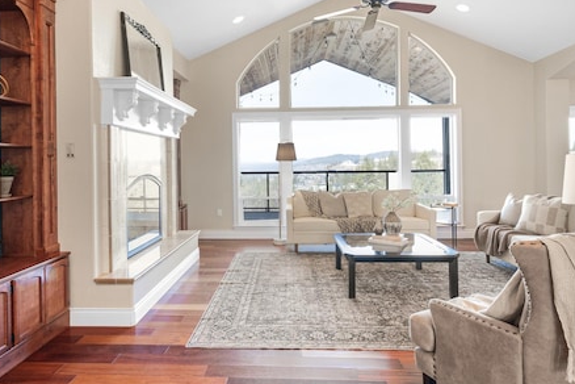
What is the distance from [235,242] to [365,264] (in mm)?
2367

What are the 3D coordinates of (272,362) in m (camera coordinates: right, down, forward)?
(-0.10, 1.06, 2.67)

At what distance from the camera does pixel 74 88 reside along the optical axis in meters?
3.11

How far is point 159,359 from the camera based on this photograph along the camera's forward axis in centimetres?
270

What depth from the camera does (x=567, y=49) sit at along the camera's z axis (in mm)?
5941

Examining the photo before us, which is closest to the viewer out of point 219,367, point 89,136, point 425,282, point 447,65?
point 219,367

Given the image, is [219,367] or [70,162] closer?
[219,367]

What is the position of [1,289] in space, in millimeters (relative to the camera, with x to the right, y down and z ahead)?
(-1691, 576, 2456)

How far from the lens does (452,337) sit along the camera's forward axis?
197 centimetres

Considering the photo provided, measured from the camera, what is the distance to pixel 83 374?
251 cm

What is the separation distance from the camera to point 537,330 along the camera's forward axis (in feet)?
5.38

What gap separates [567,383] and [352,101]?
18.9 feet

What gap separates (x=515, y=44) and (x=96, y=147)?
6217mm

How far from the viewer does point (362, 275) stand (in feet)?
15.1

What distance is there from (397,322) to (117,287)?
2.16m

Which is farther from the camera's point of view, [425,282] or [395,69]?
[395,69]

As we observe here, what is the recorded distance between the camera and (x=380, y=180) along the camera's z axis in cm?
711

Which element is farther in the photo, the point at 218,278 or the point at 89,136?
the point at 218,278

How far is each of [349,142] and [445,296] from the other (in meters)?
3.65

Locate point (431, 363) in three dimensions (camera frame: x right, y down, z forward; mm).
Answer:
(693, 826, 2099)

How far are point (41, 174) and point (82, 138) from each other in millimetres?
382

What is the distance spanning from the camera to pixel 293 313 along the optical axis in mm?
3486

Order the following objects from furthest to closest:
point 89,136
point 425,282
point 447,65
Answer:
point 447,65, point 425,282, point 89,136
